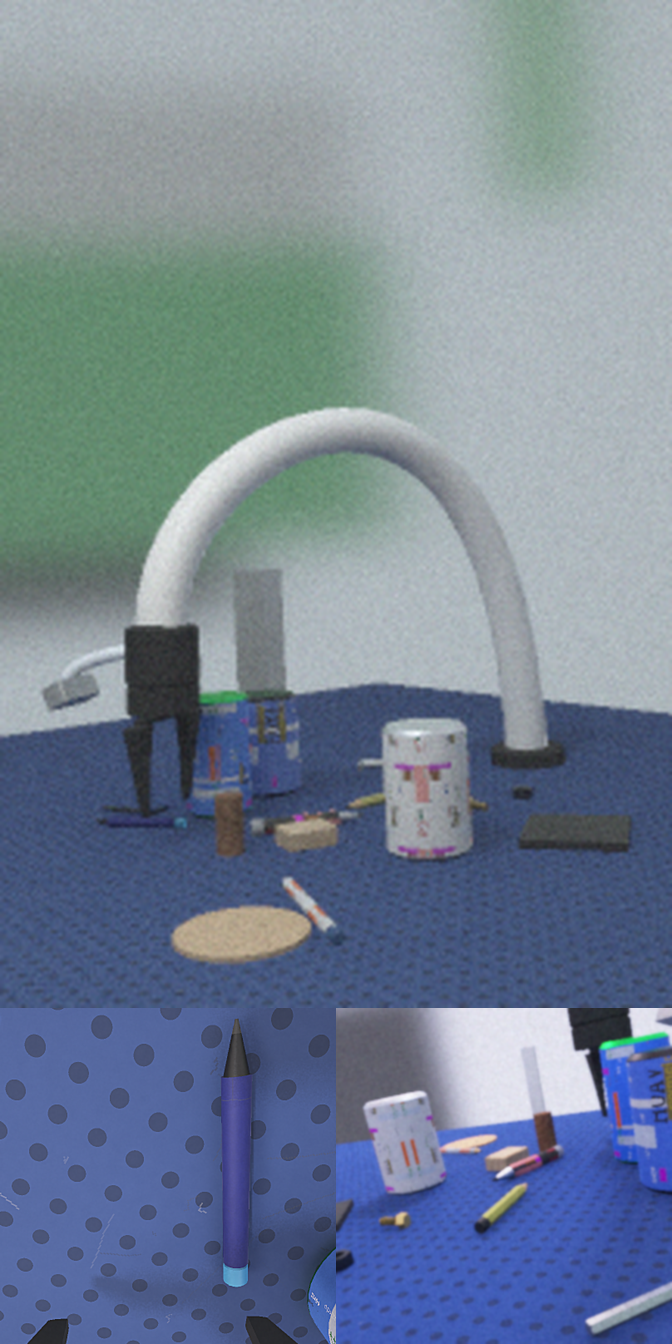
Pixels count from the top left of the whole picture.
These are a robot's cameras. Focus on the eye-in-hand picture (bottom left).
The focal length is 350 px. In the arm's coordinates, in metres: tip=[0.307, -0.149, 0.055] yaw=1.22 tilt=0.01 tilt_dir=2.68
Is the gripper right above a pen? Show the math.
Pen: at (235, 1159)
Spot straight below the gripper: (151, 1276)
Gap right in the image ≈ 0.027 m
Gap up in the image ≈ 0.056 m
Image right, in the arm's axes = (cos(yaw), sin(yaw)) = (cos(1.22), sin(1.22)) = (0.344, 0.939)
Image up, in the arm's axes = (-sin(yaw), cos(yaw)) = (-0.939, 0.344)
Move = gap right · image right + gap up · image up = 0.027 · (0.344, 0.939) + 0.056 · (-0.939, 0.344) = (-0.043, 0.045) m
Goal = tip + move = (0.307, -0.149) + (-0.043, 0.045) = (0.264, -0.104) m
Distance to move = √((-0.043)² + 0.045²) = 0.062 m
Lined up (within 0.02 m)? 0.062 ≥ 0.02, so no
